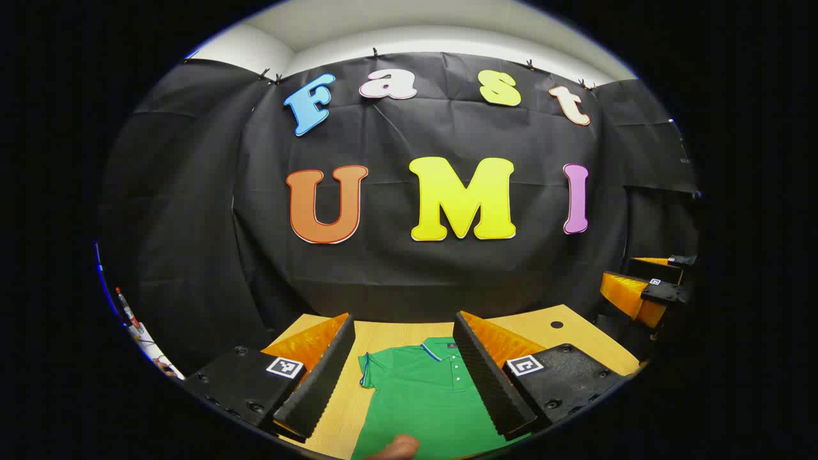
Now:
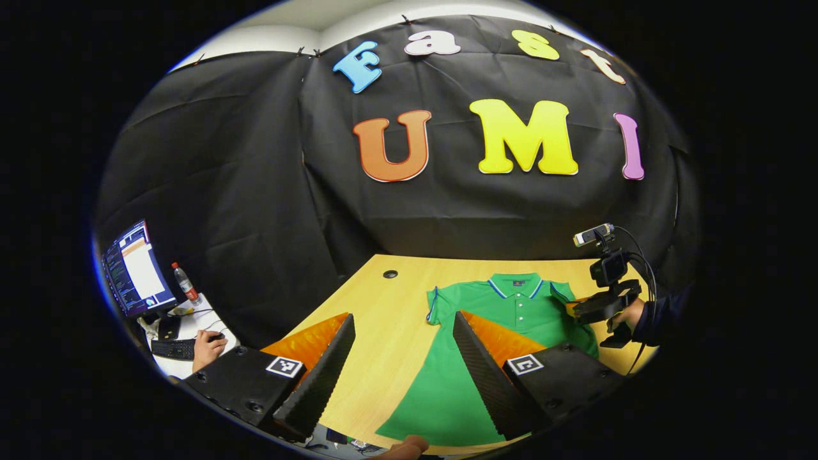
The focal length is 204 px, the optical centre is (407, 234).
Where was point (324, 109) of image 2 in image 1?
[265, 151]
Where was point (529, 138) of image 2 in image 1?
[467, 202]
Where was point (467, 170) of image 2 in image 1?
[399, 235]
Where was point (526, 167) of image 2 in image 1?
[461, 234]
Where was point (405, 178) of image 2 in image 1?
[333, 241]
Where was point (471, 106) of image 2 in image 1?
[411, 164]
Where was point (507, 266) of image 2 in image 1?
[440, 329]
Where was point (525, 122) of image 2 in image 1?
[465, 184]
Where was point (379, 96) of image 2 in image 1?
[319, 144]
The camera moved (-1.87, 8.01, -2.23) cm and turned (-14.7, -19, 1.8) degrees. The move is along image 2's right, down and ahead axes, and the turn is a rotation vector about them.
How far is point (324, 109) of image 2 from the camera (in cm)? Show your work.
Same point in image 1: (265, 151)
Lens distortion: too large to triangulate
Depth by eye ≈ 66.4 cm
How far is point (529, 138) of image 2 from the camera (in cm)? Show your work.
Same point in image 1: (467, 202)
Lens distortion: too large to triangulate
Depth by eye ≈ 50.6 cm
